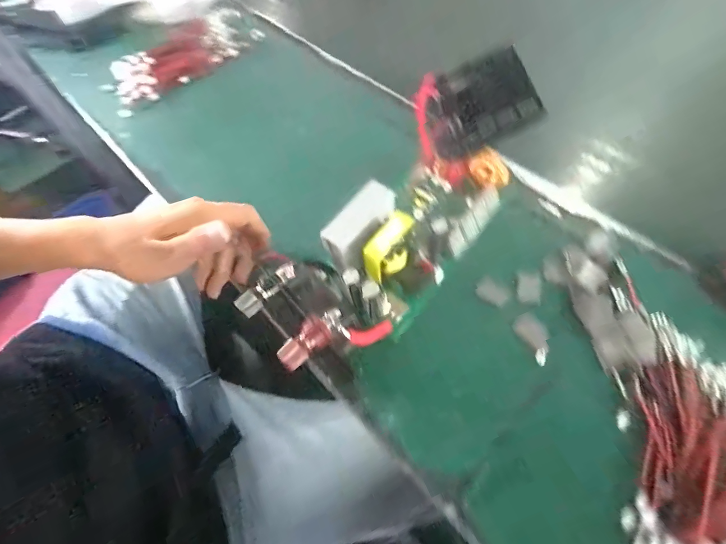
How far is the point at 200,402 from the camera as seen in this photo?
18.09 inches

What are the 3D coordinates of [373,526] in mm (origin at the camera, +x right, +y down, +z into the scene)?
(13, 312, 457)

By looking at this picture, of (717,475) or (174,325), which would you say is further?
(174,325)

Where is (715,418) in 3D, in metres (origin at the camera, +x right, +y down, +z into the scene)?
(0.237, 0.099, 0.251)

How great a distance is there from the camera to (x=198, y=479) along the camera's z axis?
41.7cm

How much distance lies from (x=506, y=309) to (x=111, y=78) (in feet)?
1.846

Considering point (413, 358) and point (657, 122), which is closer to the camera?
point (413, 358)

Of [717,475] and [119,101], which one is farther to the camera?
[119,101]

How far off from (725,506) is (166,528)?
462mm

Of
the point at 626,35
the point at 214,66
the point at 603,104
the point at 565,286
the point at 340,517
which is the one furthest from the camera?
the point at 603,104

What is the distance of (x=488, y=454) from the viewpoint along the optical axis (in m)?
0.269

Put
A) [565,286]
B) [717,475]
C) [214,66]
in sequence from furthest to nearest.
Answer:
[214,66] → [565,286] → [717,475]

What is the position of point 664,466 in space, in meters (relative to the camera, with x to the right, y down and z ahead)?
(0.200, 0.129, 0.246)

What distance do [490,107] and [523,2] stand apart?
618mm

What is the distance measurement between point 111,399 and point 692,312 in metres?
0.569

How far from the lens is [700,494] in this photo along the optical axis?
0.748ft

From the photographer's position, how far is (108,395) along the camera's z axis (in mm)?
412

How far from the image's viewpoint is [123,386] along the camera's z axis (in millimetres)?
421

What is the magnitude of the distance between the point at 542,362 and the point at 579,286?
75 millimetres

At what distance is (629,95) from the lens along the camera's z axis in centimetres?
85.3

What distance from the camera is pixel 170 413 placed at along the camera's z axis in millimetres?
436

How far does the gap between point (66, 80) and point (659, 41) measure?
1.088 metres

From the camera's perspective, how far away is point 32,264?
0.890ft
